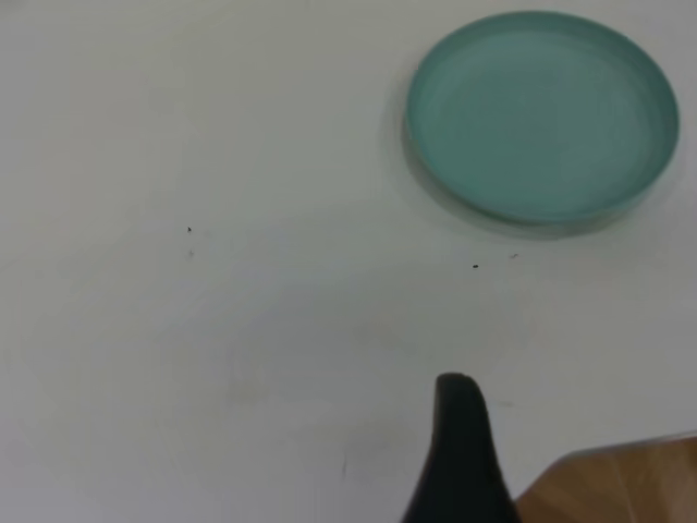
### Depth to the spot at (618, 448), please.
413 millimetres

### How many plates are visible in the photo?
There is one plate visible.

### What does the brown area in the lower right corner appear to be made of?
Wood, or a wood-like material.

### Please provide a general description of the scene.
A round, teal-green plate rests on a pale surface marked with a few small dark specks. A dark, finger-like part, probably belonging to the gripper, extends into view from the bottom edge. A brown area with a wood-like appearance is visible in the lower right corner.

